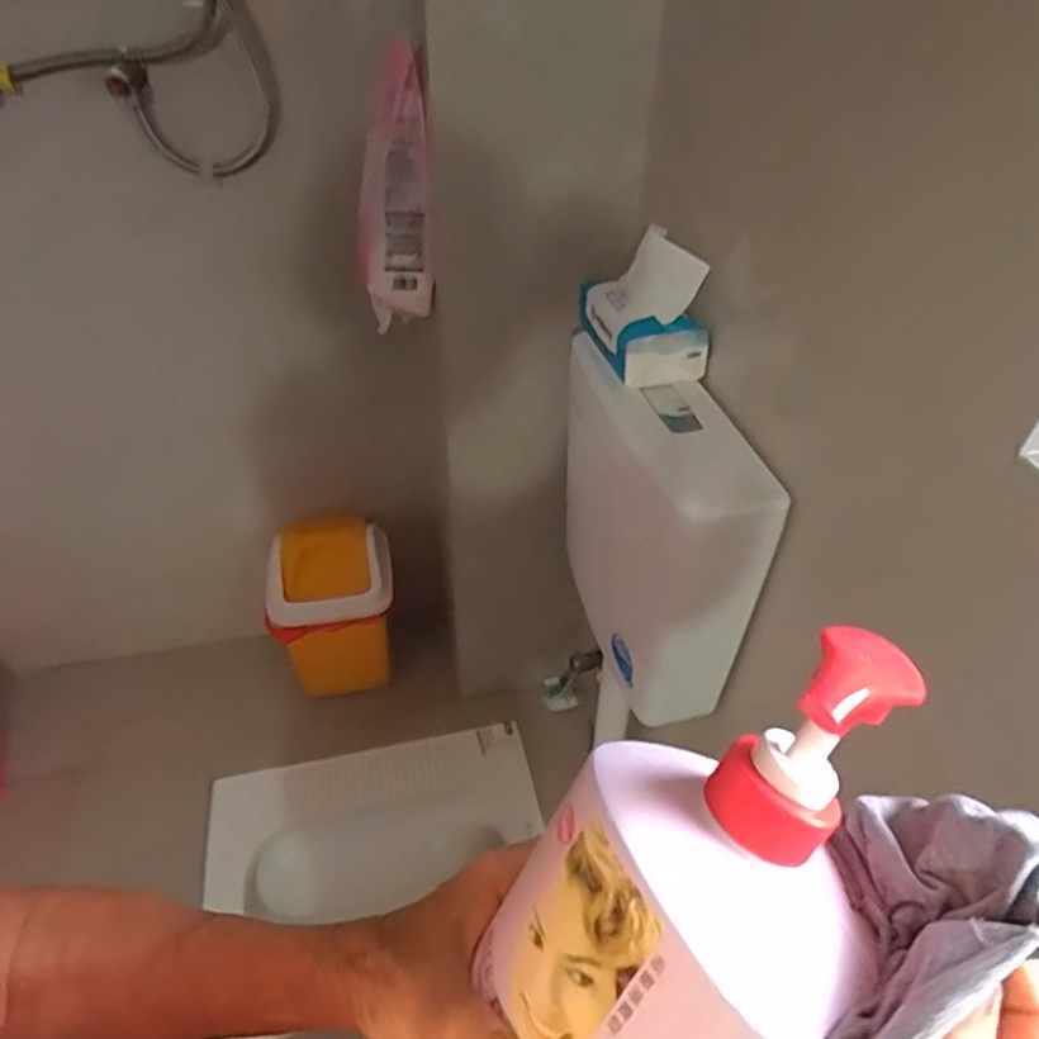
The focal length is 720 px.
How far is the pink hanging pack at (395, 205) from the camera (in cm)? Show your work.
Opposite edges: (392, 42), (404, 317)
True span ≈ 33.7 cm
Span in pixels = sqrt((404 - 392)^2 + (317 - 42)^2) = 275 px
Distance from the camera = focal length * true span / span in pixels = 720 * 33.7 / 275 = 88.2 cm
